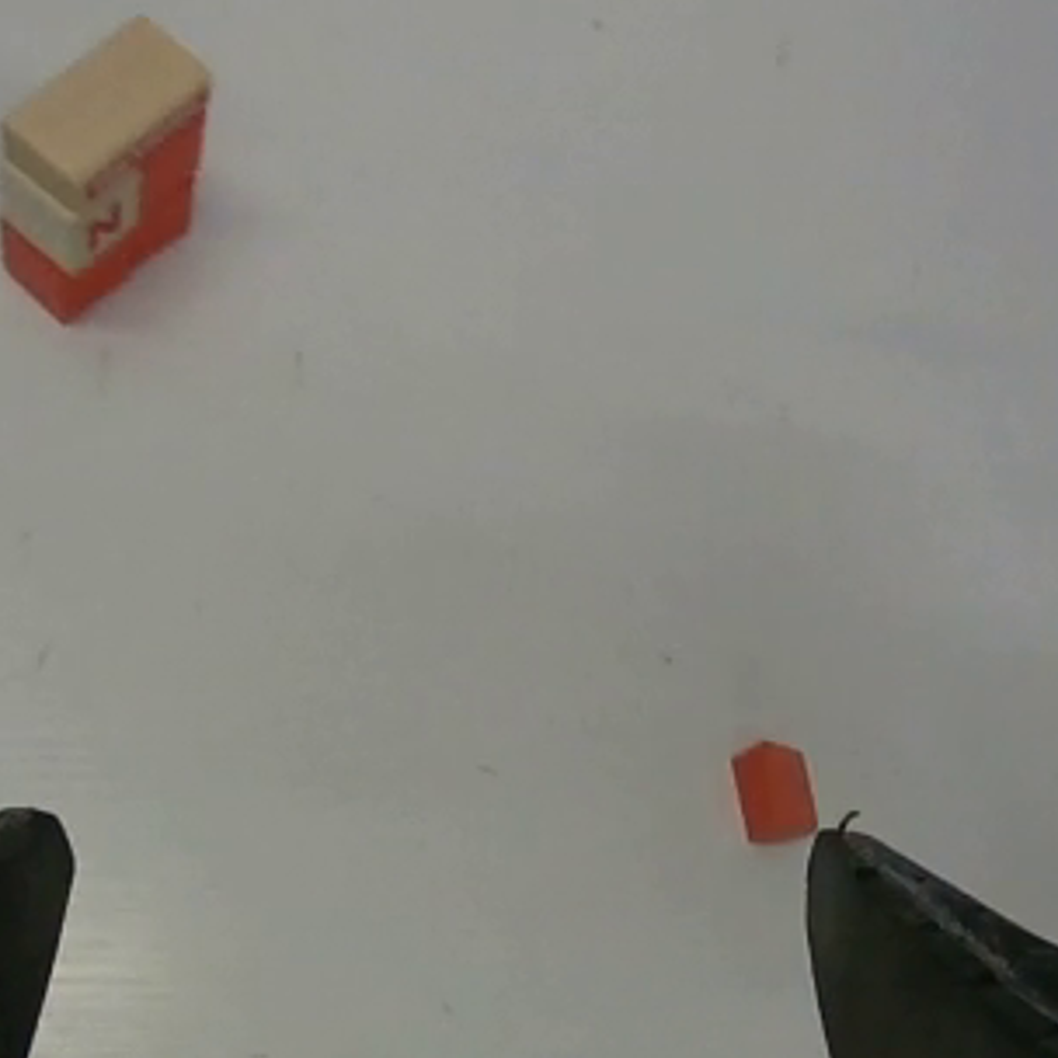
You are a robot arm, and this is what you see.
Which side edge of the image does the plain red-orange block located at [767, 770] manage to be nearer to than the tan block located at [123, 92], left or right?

right

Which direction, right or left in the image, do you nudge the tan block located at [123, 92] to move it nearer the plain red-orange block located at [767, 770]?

right

